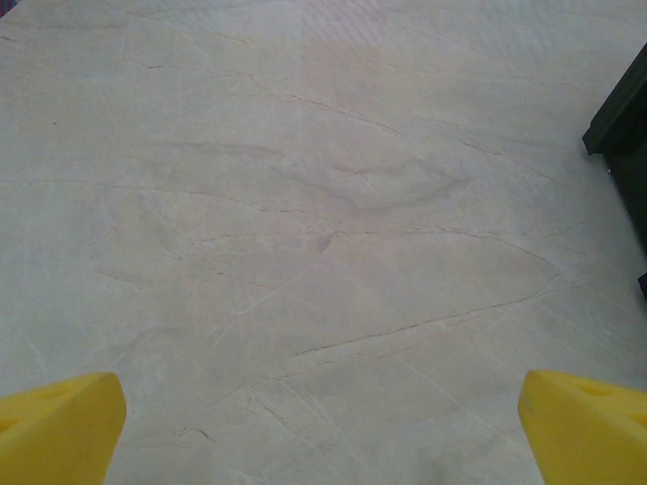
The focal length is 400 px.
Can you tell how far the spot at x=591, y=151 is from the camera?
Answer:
Approx. 20.9 cm.
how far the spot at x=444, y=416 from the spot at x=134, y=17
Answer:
Approx. 33.4 cm.
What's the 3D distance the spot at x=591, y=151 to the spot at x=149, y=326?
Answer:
Approx. 23.3 cm.
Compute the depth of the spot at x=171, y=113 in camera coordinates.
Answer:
Approx. 23.0 cm.
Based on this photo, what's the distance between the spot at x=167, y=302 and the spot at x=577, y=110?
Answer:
Approx. 25.4 cm.
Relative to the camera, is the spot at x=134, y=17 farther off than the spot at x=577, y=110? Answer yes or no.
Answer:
Yes.
